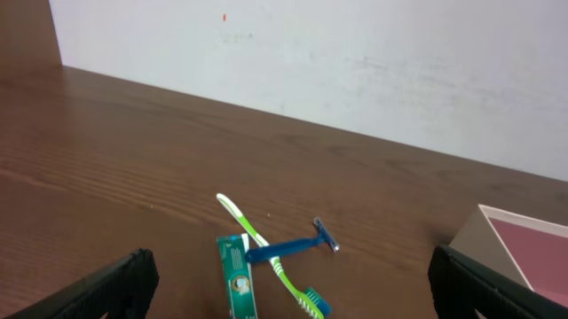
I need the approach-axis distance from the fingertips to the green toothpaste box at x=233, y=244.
approx. 154 millimeters
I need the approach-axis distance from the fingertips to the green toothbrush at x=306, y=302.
approx. 102 millimeters
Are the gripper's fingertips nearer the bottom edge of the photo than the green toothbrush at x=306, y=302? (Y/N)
N
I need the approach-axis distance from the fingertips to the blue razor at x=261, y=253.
approx. 145 millimeters
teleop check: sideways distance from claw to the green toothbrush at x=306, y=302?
right 18 millimeters
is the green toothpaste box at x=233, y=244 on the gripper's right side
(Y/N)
N
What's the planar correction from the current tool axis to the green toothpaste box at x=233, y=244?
left 53 millimeters, down 133 millimeters
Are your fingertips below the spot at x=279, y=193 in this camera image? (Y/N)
Y
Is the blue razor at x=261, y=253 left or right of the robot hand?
left
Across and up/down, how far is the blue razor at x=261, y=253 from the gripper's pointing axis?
left 24 millimeters, down 137 millimeters
